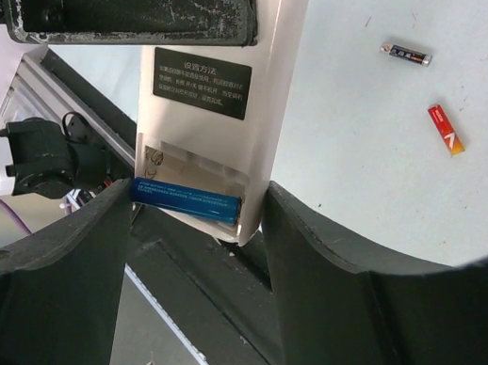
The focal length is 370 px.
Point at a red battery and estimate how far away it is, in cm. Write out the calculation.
Location: (451, 138)
Edge pixels: (433, 106), (458, 153)
Size in pixels = sqrt((458 - 433)^2 + (153 - 106)^2) = 53 px
Physical size ≈ 4.3 cm
Distance from the camera = focal length * physical size / size in pixels = 370 * 4.3 / 53 = 30.0 cm
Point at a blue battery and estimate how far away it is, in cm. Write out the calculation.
Location: (198, 203)
Edge pixels: (131, 190), (240, 212)
Size in pixels = sqrt((240 - 131)^2 + (212 - 190)^2) = 111 px
Physical size ≈ 4.2 cm
Distance from the camera = focal length * physical size / size in pixels = 370 * 4.2 / 111 = 14.0 cm
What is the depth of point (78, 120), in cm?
55.3
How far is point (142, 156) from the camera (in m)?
0.146
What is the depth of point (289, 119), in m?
0.388
